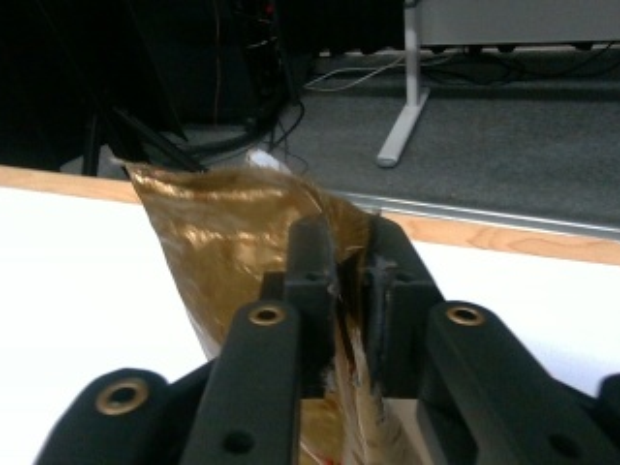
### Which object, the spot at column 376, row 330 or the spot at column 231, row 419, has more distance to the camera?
spot at column 376, row 330

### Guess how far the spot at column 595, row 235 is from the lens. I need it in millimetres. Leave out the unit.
1090

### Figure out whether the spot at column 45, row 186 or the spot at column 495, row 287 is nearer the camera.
spot at column 495, row 287

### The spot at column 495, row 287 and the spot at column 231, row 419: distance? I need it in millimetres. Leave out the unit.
269

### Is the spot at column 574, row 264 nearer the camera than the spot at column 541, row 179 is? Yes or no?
Yes.

